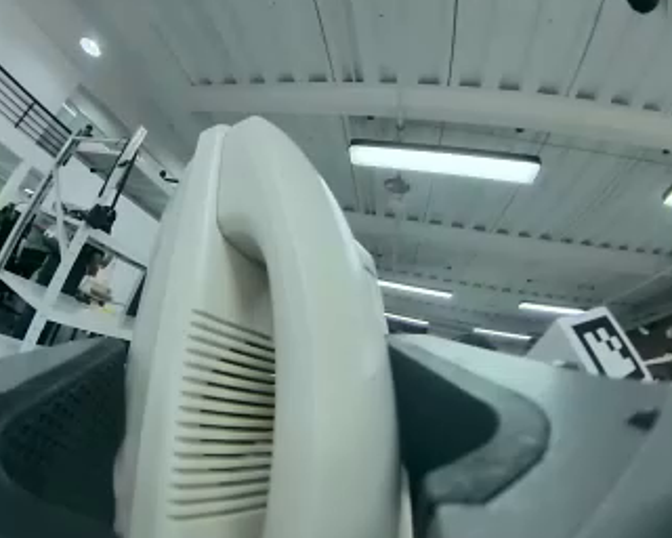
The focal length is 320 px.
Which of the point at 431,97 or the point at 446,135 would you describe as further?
the point at 446,135

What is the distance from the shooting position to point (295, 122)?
231.2 cm

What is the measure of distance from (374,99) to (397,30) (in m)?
0.443

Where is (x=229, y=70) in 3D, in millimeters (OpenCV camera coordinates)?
(-705, -1381, 1826)

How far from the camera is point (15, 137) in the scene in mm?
3920

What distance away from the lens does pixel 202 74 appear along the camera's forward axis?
189.5 cm

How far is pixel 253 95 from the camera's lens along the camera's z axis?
6.224 ft

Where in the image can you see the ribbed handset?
(261,421)

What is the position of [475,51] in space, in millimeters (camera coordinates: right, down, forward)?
(813, -1088, 1425)

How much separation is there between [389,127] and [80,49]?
674.4 cm

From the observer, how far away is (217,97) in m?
1.955

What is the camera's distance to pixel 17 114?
3.786 m

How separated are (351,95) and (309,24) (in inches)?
20.24

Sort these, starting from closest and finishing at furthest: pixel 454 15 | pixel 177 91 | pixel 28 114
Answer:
pixel 454 15 → pixel 177 91 → pixel 28 114

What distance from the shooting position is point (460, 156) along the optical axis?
69.24 inches

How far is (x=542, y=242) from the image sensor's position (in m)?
3.237

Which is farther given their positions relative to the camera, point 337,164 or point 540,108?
point 337,164

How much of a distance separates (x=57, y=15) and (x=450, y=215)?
7.652 metres
